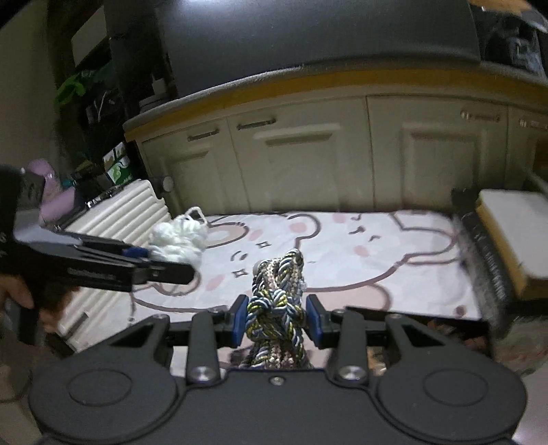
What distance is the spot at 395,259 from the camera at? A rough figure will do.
Roughly 18 inches
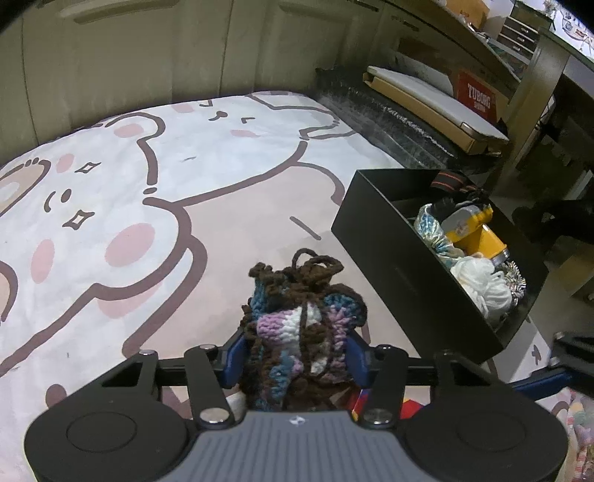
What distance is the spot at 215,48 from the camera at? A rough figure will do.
Roughly 14 inches
